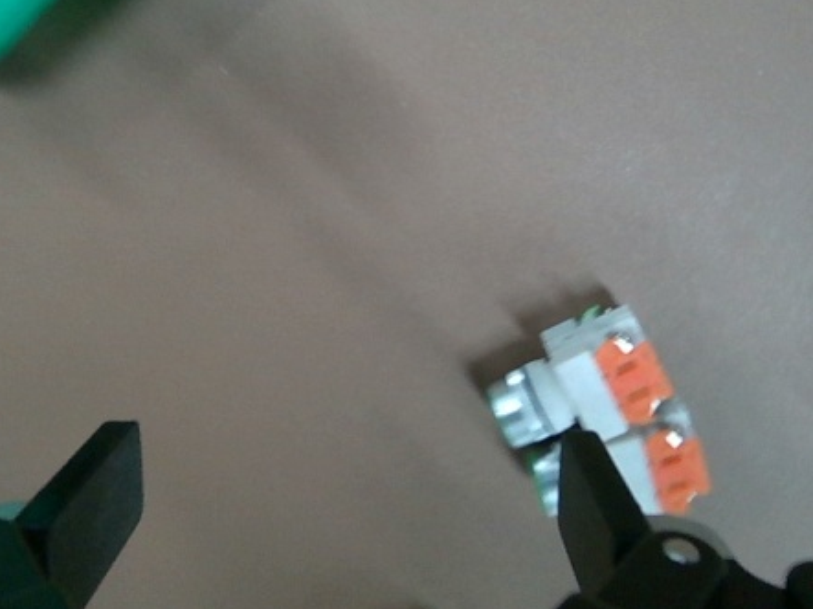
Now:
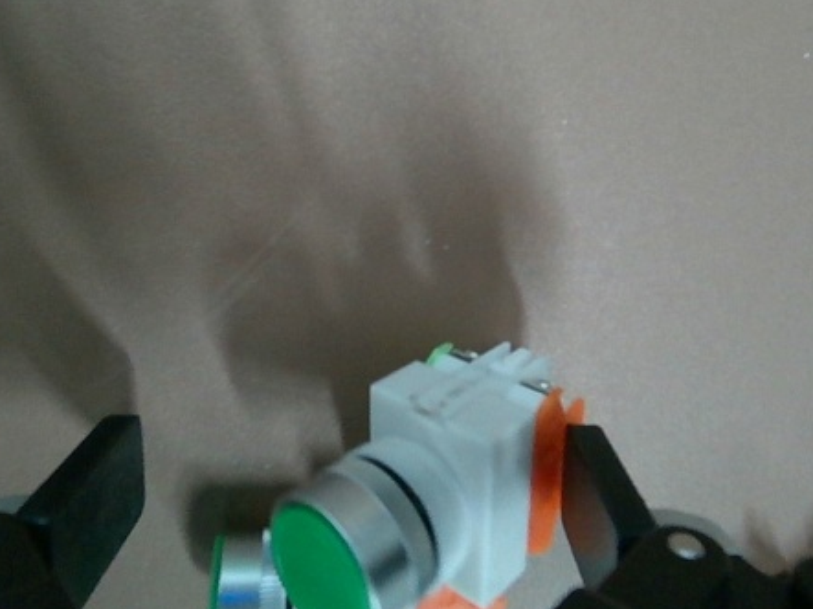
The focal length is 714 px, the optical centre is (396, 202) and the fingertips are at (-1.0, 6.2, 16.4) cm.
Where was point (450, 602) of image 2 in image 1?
[666, 446]
